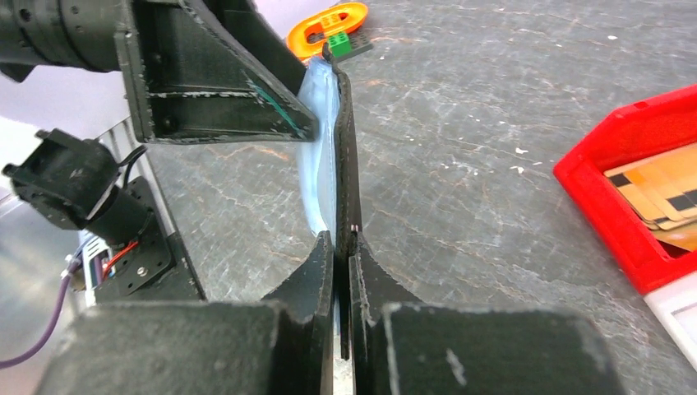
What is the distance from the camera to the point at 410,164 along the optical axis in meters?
0.398

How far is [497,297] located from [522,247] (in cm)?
5.1

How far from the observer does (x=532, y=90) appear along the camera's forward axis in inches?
16.04

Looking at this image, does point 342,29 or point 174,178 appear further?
point 342,29

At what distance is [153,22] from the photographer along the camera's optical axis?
0.510 feet

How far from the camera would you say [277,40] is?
253 millimetres

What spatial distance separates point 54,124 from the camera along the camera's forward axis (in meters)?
0.633

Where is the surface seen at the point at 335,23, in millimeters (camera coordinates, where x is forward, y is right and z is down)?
(580, -18, -287)

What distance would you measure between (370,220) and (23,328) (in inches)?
17.62

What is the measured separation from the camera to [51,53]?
0.193 m

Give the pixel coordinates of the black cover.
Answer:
(344, 165)

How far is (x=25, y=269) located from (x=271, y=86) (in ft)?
1.825

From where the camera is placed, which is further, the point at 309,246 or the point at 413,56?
the point at 413,56

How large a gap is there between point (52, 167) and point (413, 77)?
1.415ft

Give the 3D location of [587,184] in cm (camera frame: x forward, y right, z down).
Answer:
(28.2, 19.2, -1.1)

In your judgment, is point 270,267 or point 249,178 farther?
point 249,178

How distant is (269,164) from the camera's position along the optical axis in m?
0.474

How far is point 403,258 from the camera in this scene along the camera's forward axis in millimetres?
336
